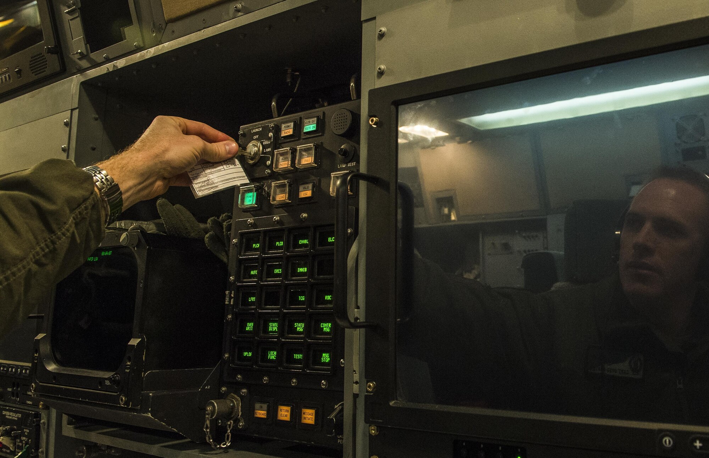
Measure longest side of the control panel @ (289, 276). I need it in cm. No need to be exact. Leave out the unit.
42
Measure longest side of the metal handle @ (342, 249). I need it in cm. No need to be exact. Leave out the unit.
16
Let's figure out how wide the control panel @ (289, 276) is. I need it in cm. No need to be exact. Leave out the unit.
13
